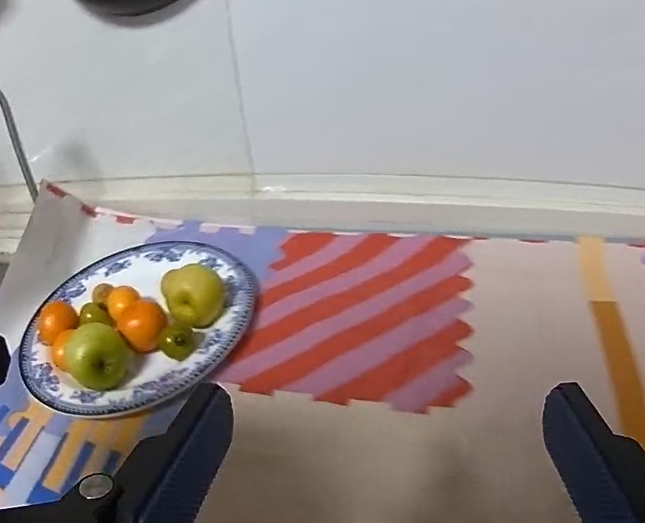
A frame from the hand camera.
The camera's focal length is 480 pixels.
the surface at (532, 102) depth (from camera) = 35.6 centimetres
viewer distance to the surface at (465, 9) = 32.9 centimetres
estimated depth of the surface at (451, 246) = 41.9 centimetres
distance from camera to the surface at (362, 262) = 42.8 centimetres
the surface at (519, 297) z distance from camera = 36.3 centimetres
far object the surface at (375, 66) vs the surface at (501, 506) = the surface at (375, 66)
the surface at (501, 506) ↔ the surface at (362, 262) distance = 25.0 centimetres
